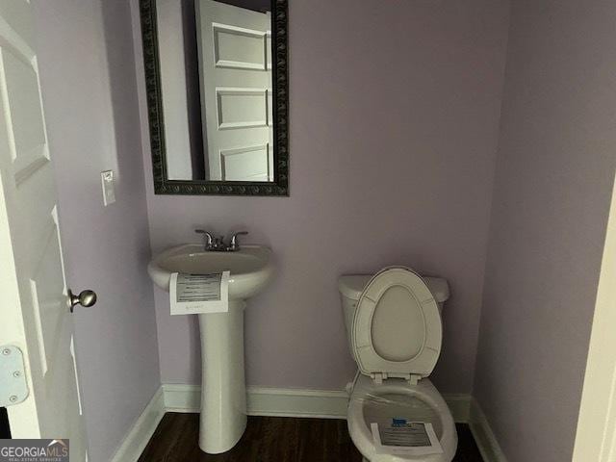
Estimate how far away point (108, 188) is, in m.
1.729
